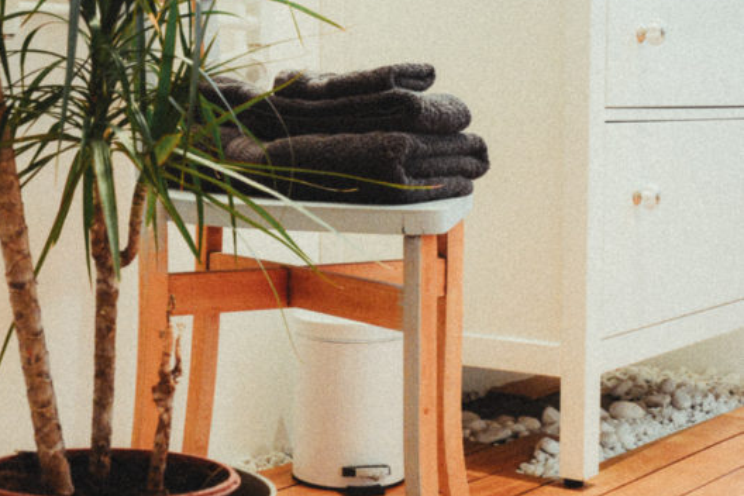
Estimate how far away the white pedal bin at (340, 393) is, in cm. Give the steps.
Edges: (344, 319), (347, 491)
Real span ≈ 27.2 cm
Span in the image = √((347 − 344)² + (491 − 319)²) = 172 px
Focal length ≈ 1320 px
Distance from the camera = focal length × real span ÷ span in the image = 1320 × 27.2 ÷ 172 = 208.7 cm
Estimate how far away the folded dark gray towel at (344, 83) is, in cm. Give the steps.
Edges: (272, 88), (435, 77)
Real span ≈ 20.5 cm
Span in the image = √((435 − 272)² + (88 − 77)²) = 163 px
Distance from the camera = focal length × real span ÷ span in the image = 1320 × 20.5 ÷ 163 = 166.0 cm
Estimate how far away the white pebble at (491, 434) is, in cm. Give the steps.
Edges: (465, 432), (511, 434)
Real span ≈ 8.6 cm
Span in the image = √((511 − 465)² + (434 − 432)²) = 46 px
Distance from the camera = focal length × real span ÷ span in the image = 1320 × 8.6 ÷ 46 = 246.8 cm
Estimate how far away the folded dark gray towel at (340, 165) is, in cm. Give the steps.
Edges: (224, 160), (488, 160)
Real span ≈ 32.3 cm
Span in the image = 488 − 224 = 264 px
Distance from the camera = focal length × real span ÷ span in the image = 1320 × 32.3 ÷ 264 = 161.5 cm
